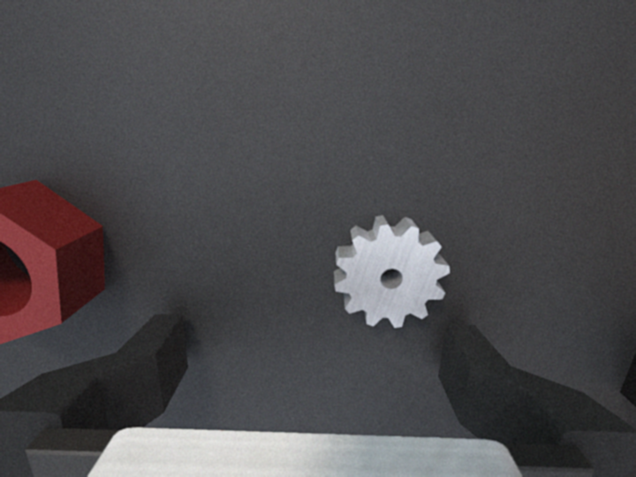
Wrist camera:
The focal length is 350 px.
> Find the depth of the nut near column 49, row 257.
Depth: 9.0 cm.
> Estimate depth: the spot at pixel column 168, row 222.
I'd say 10.8 cm.
> At what distance from the camera does the gear near column 395, row 285 appear?
Looks like 10.4 cm.
> Which object lies further away from the lens, the spot at pixel column 366, row 253 or the spot at pixel column 211, row 415?
The spot at pixel column 211, row 415 is the more distant one.
> How far from the camera would you say the spot at pixel column 591, row 212 is?
Estimated at 10.4 cm.
> What's the distance from my viewpoint to the spot at pixel column 552, row 370?
Roughly 12.2 cm.
> what is distance between the gear near column 395, row 285 and the spot at pixel column 552, row 370
The distance is about 6.9 cm.
